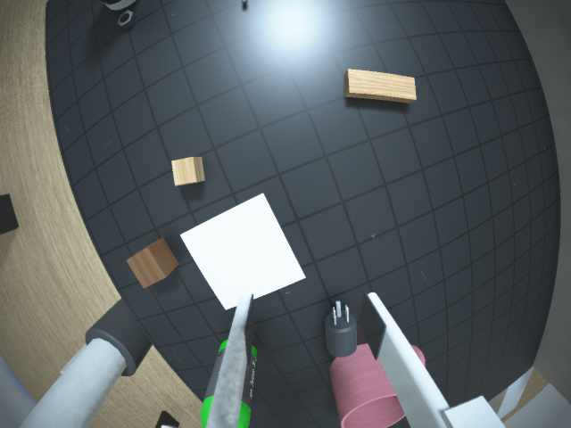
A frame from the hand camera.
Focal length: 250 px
the mug at 365,387 camera distance ... 20.0 cm.
camera depth of the charger at 341,332 ... 21.6 cm.
est. distance the block at 187,170 to the mug at 365,387 ... 26.6 cm.
